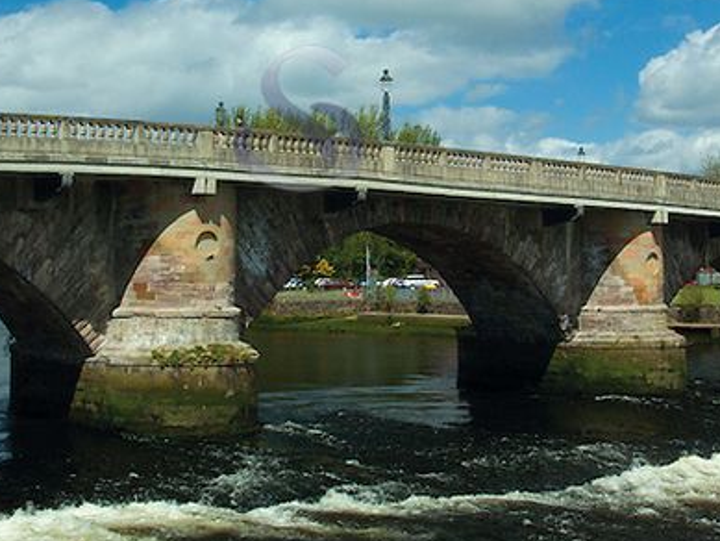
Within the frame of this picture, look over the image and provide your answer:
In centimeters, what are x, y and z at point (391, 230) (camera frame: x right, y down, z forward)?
(90, -116, 3343)

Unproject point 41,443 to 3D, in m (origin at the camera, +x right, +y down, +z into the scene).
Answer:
(-7.05, 3.83, 24.92)

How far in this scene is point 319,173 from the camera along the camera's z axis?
27.4 m

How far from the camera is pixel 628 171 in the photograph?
3657cm

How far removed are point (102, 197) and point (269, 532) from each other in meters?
10.9

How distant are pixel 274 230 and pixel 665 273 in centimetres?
1628

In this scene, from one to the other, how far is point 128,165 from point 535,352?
18024 millimetres

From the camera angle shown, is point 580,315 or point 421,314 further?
point 421,314

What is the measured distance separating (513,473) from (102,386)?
29.9ft

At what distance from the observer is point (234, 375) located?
2565 centimetres

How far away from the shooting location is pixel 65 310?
24.8m

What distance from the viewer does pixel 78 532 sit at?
56.9 feet

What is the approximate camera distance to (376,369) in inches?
1895

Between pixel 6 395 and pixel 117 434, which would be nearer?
pixel 117 434

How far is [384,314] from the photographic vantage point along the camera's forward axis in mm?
74140

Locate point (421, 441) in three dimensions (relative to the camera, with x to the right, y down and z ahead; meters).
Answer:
(1.45, 4.10, 27.39)

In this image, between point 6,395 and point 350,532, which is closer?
point 350,532

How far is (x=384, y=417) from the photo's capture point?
31951 millimetres

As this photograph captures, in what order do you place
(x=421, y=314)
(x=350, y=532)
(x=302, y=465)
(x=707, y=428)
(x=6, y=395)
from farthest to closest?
(x=421, y=314) → (x=6, y=395) → (x=707, y=428) → (x=302, y=465) → (x=350, y=532)

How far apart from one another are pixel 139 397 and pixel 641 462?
35.8ft

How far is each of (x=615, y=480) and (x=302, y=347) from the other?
1504 inches

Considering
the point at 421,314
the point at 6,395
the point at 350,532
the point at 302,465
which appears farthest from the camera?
the point at 421,314

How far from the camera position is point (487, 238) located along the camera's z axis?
33819 millimetres
